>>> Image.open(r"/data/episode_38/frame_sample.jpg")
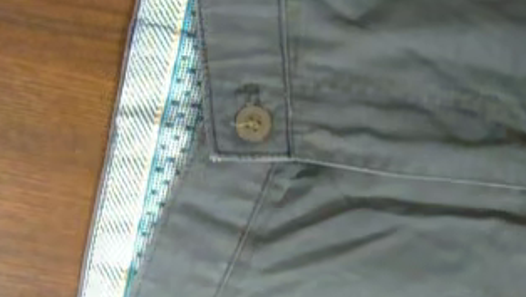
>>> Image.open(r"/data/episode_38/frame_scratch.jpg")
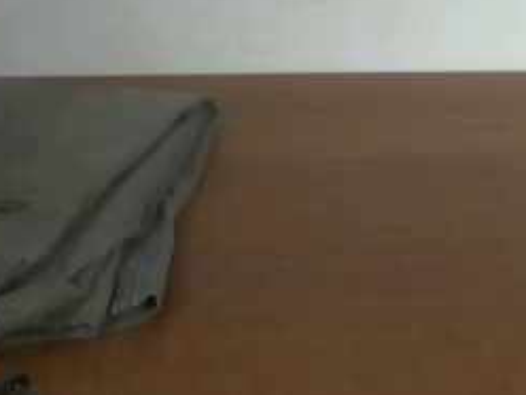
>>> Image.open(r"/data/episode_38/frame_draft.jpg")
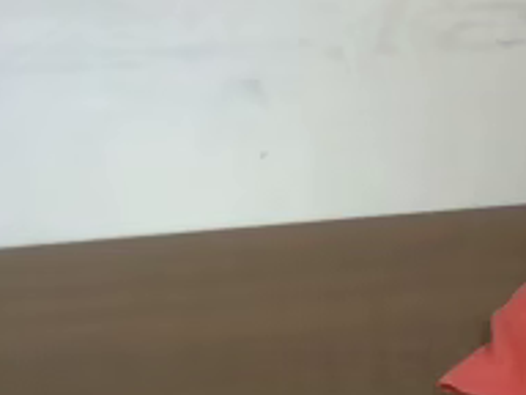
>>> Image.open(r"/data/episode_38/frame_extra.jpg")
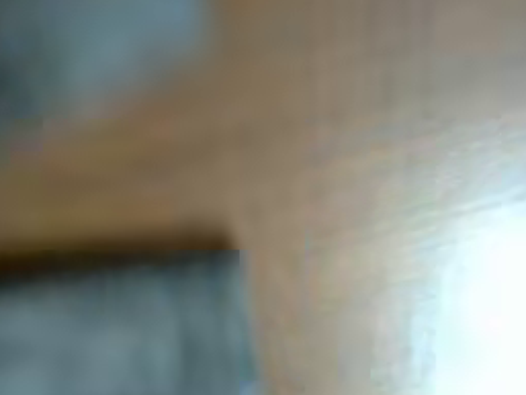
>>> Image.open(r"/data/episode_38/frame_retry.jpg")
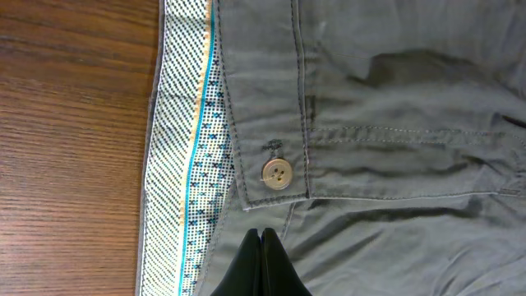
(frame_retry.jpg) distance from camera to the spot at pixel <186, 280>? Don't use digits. Fourteen centimetres.
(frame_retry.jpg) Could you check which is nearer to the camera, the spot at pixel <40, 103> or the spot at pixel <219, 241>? The spot at pixel <40, 103>.
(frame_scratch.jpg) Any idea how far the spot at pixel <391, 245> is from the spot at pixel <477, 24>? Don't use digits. Twenty-eight centimetres.
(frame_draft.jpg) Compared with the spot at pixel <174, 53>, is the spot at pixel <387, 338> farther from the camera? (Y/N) N.
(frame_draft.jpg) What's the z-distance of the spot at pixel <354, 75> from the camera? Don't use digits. Sixty centimetres.
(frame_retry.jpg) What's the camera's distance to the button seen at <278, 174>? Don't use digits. Fifteen centimetres.
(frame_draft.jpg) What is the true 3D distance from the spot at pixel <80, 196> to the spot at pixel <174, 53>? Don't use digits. Twelve centimetres.
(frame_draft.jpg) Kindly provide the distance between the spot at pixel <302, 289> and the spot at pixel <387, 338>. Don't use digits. Nine centimetres.
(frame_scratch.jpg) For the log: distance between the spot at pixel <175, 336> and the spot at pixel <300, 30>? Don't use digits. Thirty-three centimetres.
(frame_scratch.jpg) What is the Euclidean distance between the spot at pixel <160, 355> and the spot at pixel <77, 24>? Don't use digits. Thirty-six centimetres.
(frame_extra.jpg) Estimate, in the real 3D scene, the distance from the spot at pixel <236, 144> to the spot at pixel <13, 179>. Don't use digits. Five centimetres.
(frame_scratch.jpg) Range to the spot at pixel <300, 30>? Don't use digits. Sixty centimetres.
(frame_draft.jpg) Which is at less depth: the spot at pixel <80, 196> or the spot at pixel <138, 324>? The spot at pixel <138, 324>.
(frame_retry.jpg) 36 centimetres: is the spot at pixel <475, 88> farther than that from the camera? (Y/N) N.
